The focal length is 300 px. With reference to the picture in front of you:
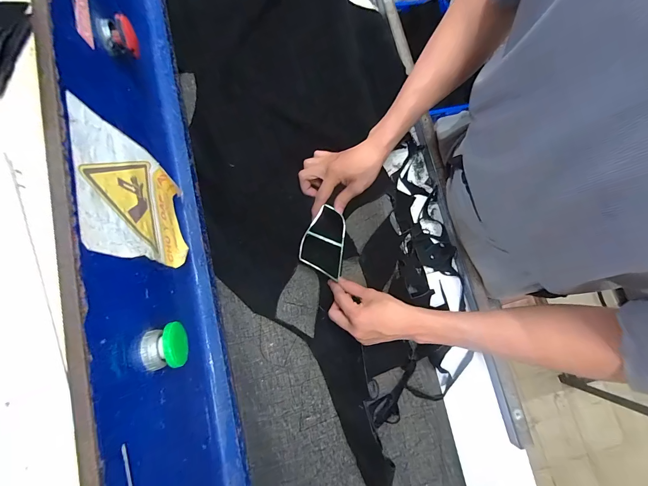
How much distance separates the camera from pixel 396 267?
19.70 inches

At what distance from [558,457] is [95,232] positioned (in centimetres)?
196.8

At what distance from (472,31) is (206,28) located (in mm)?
464

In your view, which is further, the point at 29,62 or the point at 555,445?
the point at 555,445

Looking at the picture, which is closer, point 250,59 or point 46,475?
point 46,475

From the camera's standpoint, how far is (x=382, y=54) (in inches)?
23.07

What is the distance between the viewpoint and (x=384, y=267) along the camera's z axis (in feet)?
1.636

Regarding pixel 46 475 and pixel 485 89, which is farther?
pixel 485 89

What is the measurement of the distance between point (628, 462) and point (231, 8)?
233.3 cm

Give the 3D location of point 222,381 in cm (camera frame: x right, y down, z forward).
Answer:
(-12.8, 17.5, 37.4)

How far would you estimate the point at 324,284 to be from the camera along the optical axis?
0.486 metres

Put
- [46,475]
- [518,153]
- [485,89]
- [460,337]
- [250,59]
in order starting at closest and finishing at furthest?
[46,475]
[518,153]
[485,89]
[460,337]
[250,59]

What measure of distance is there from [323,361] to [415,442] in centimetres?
19.0

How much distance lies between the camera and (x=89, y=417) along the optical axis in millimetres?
185

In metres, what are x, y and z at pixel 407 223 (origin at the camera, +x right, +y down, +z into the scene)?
(0.149, -0.033, 0.530)

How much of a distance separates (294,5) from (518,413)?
829mm

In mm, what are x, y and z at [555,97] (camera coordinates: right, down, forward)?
(188, -117, 240)

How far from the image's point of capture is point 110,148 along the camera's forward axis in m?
0.271

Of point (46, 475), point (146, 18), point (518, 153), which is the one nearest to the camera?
point (46, 475)

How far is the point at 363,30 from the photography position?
594 millimetres

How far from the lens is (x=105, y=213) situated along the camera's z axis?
0.242 m

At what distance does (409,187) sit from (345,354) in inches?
12.73

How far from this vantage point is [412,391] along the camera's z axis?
0.471 metres
